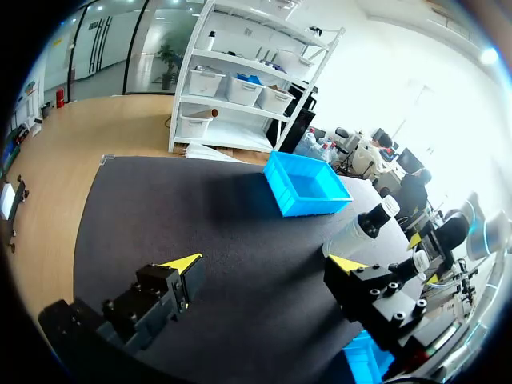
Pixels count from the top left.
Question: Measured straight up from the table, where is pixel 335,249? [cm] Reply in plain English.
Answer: Pixel 335,249 is 3.7 centimetres above the table.

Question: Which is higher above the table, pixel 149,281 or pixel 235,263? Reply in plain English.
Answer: Of pixel 149,281 and pixel 235,263, pixel 149,281 is higher.

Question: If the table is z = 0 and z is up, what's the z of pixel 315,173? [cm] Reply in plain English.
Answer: Measured up from the table, pixel 315,173 is at 3.0 centimetres.

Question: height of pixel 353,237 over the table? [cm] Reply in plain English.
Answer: Relative to the table, the height of pixel 353,237 is 9.3 centimetres.

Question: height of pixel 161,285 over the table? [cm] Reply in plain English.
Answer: Relative to the table, the height of pixel 161,285 is 19.9 centimetres.

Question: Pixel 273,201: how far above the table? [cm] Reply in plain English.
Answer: Pixel 273,201 is 0.0 centimetres above the table.

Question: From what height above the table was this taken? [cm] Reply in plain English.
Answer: The lens's height over the table is 28.1 centimetres.

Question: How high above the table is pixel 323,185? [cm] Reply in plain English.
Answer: Relative to the table, the height of pixel 323,185 is 1.9 centimetres.

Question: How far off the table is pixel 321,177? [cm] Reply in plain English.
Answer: Relative to the table, the height of pixel 321,177 is 3.0 centimetres.

